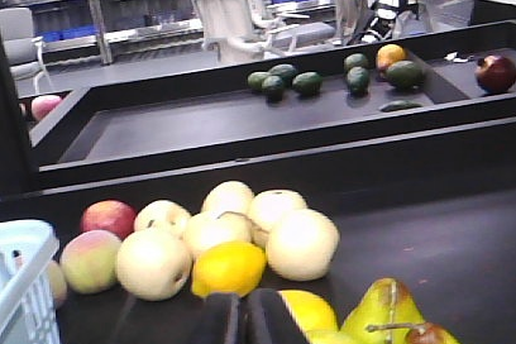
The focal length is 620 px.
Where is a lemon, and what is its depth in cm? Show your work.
Location: (232, 264)
Opposite edges: (193, 269), (265, 267)
Size in pixels = √((265 - 193)² + (269 - 267)²) = 72 px
Actual size ≈ 8.2 cm
Distance = focal length · actual size / size in pixels = 620 · 8.2 / 72 = 70.6 cm
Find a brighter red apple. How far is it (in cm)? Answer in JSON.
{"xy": [496, 73], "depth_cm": 126.8}
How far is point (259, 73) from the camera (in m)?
1.646
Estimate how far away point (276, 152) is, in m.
1.043
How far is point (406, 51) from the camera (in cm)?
163.0
